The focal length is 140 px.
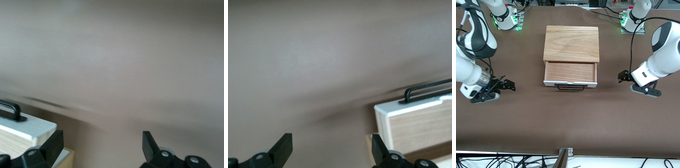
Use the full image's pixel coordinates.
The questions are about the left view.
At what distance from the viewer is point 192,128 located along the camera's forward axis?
0.369 m

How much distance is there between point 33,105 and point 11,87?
0.392ft

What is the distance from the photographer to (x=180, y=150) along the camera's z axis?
380 millimetres

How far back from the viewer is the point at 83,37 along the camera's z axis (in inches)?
16.98

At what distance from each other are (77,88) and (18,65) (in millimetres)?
257

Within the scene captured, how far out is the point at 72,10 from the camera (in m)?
0.436

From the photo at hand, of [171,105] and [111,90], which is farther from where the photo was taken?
[111,90]

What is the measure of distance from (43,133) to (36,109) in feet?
0.758

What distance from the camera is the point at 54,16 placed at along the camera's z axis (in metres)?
0.452

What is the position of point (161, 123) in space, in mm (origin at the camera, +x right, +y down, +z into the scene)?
(139, 112, 388)

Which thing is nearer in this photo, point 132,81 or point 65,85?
point 132,81

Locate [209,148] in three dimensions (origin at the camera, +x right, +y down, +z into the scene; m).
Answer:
(0.260, 0.172, 0.362)

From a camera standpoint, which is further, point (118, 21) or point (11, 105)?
point (118, 21)

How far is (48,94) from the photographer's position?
0.474 meters

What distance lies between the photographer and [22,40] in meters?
0.490

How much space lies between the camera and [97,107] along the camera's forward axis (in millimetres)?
433

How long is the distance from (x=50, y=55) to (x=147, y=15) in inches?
13.23

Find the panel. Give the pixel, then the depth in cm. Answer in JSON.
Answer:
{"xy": [28, 126], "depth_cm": 30.7}
